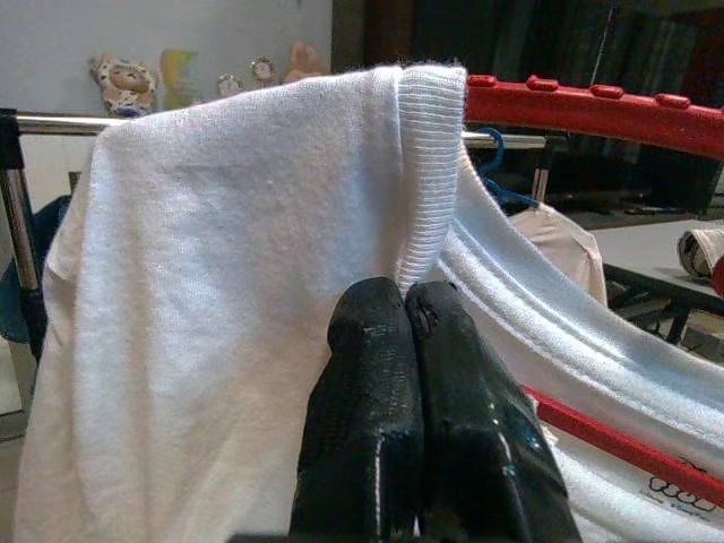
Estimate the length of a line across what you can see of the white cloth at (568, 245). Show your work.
Real span ≈ 15.9 cm
Edges: (530, 208), (604, 280)
Span in pixels = √((604 − 530)² + (280 − 208)²) = 103 px
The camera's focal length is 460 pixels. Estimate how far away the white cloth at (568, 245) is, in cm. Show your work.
Distance from the camera = focal length × real span ÷ span in pixels = 460 × 15.9 ÷ 103 = 71.0 cm
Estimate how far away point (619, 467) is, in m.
0.119
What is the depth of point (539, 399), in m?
0.116
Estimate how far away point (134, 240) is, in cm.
11.7
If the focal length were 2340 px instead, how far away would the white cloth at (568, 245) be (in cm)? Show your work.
Distance from the camera = focal length × real span ÷ span in pixels = 2340 × 15.9 ÷ 103 = 361.2 cm
